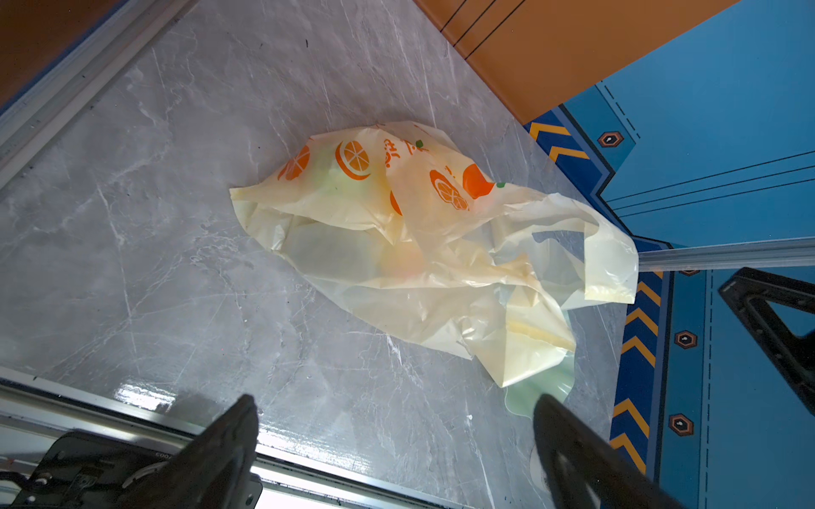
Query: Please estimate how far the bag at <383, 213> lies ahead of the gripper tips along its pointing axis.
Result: Approx. 24.1 cm
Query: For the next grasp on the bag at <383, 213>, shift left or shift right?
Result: Left
